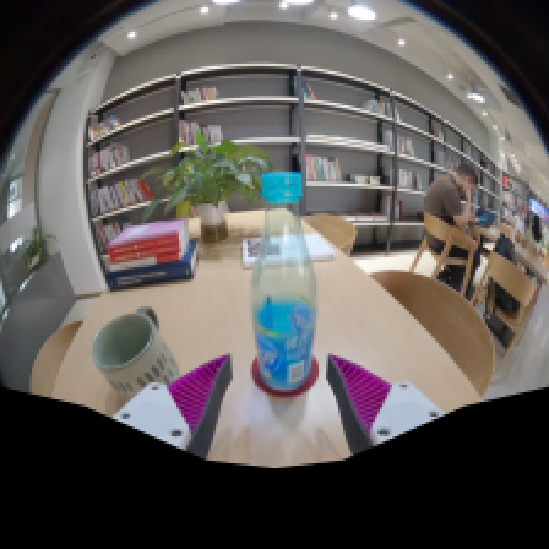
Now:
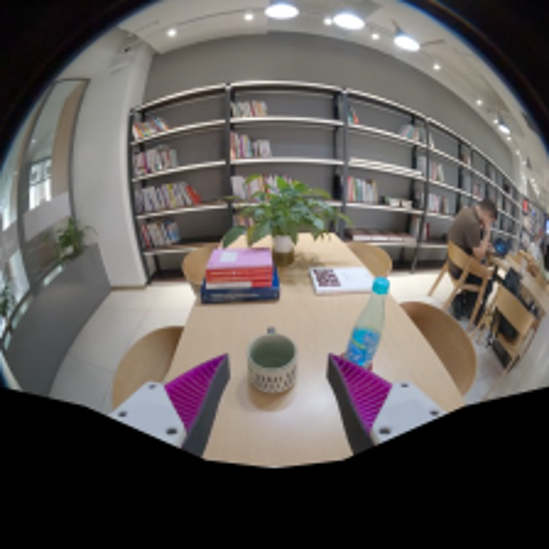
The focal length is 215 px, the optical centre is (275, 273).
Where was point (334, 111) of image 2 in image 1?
[290, 90]
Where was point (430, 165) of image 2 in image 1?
[397, 139]
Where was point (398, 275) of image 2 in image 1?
[371, 257]
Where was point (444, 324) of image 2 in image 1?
[437, 296]
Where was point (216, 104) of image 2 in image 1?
[168, 95]
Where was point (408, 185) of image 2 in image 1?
[374, 161]
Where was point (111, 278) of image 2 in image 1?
[74, 286]
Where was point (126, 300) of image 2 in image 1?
[88, 307]
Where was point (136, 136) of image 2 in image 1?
[91, 137]
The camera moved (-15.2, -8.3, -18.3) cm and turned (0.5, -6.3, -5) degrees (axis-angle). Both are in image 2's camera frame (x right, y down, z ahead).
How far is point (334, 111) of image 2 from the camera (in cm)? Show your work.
Match in image 1: (290, 90)
Lens distortion: too large to triangulate
Depth ≈ 169.3 cm
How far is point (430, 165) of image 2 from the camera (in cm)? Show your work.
Match in image 1: (397, 139)
Lens distortion: too large to triangulate
Depth ≈ 181.3 cm
